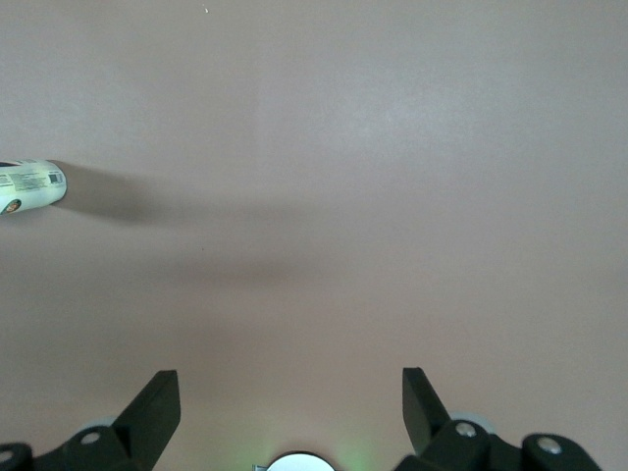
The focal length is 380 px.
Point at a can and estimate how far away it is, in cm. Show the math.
Pixel: (29, 187)
Edge pixels: (33, 160), (33, 208)
Size in pixels = 208 − 160 = 48 px
True size ≈ 7.3 cm
Distance = focal length × true size ÷ size in pixels = 380 × 7.3 ÷ 48 = 57.8 cm
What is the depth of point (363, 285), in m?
0.641
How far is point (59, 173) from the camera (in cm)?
59.8
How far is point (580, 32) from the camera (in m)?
0.551
